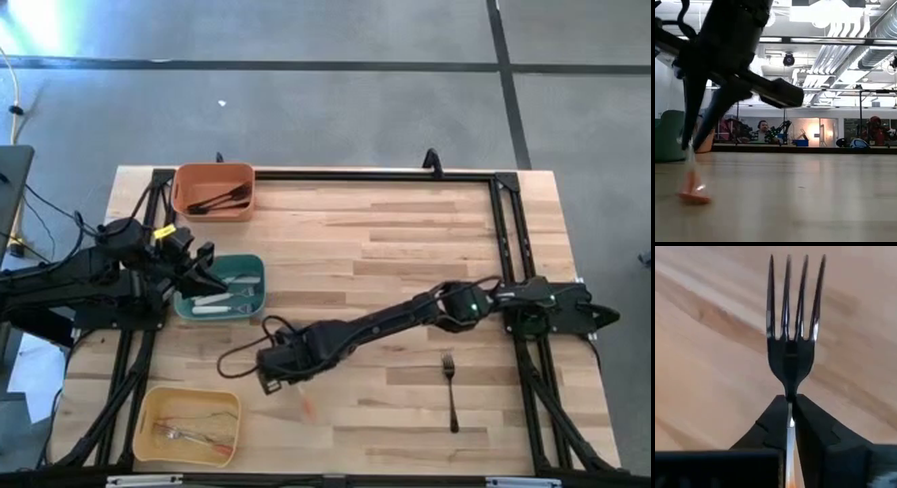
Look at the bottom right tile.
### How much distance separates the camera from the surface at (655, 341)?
Approximately 15.3 centimetres.

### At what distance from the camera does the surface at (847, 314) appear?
Approximately 11.7 centimetres.

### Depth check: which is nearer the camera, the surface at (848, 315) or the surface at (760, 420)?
The surface at (760, 420).

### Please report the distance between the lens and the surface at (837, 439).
Approximately 6.3 centimetres.

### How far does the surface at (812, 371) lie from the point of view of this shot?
Approximately 12.9 centimetres.

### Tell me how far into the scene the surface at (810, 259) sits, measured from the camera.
Approximately 11.5 centimetres.

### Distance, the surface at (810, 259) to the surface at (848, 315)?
Approximately 3.6 centimetres.

